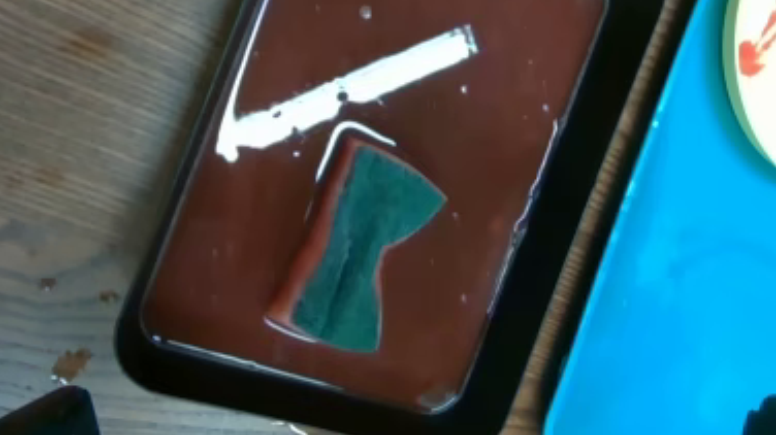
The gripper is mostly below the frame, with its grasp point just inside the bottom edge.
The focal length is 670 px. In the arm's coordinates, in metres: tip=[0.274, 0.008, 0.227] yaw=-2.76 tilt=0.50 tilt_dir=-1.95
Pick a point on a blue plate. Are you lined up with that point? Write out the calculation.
Blue plate: pixel (713, 332)
Where the gripper would land: (247, 211)
Error right in the picture ~ 0.283 m
Error up in the picture ~ -0.090 m
Picture right, in the arm's axes = (cos(yaw), sin(yaw)) = (cos(-2.76), sin(-2.76)) = (-0.928, -0.372)
Picture up, in the arm's axes = (-sin(yaw), cos(yaw)) = (0.372, -0.928)
Move = error right * picture right + error up * picture up = 0.283 * (-0.928, -0.372) + (-0.090) * (0.372, -0.928) = (-0.296, -0.022) m
Goal = tip + move = (0.274, 0.008) + (-0.296, -0.022) = (-0.022, -0.014) m
Distance to move = sqrt((-0.296)**2 + (-0.022)**2) = 0.297 m
Lined up (within 0.02 m)? 0.297 >= 0.02, so no
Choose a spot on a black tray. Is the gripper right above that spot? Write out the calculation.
Black tray: pixel (450, 433)
Where the gripper would land: (247, 211)
Error right in the picture ~ 0.099 m
Error up in the picture ~ -0.119 m
Picture right, in the arm's axes = (cos(yaw), sin(yaw)) = (cos(-2.76), sin(-2.76)) = (-0.928, -0.372)
Picture up, in the arm's axes = (-sin(yaw), cos(yaw)) = (0.372, -0.928)
Move = error right * picture right + error up * picture up = 0.099 * (-0.928, -0.372) + (-0.119) * (0.372, -0.928) = (-0.136, 0.074) m
Goal = tip + move = (0.274, 0.008) + (-0.136, 0.074) = (0.138, 0.082) m
Distance to move = sqrt((-0.136)**2 + 0.074**2) = 0.155 m
Lined up (within 0.02 m)? 0.155 >= 0.02, so no
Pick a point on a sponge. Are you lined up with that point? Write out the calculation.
Sponge: pixel (382, 201)
Where the gripper would land: (247, 211)
Error right in the picture ~ 0.064 m
Error up in the picture ~ 0.003 m
Picture right, in the arm's axes = (cos(yaw), sin(yaw)) = (cos(-2.76), sin(-2.76)) = (-0.928, -0.372)
Picture up, in the arm's axes = (-sin(yaw), cos(yaw)) = (0.372, -0.928)
Move = error right * picture right + error up * picture up = 0.064 * (-0.928, -0.372) + 0.003 * (0.372, -0.928) = (-0.058, -0.027) m
Goal = tip + move = (0.274, 0.008) + (-0.058, -0.027) = (0.216, -0.019) m
Distance to move = sqrt((-0.058)**2 + (-0.027)**2) = 0.064 m
Lined up (within 0.02 m)? 0.064 >= 0.02, so no
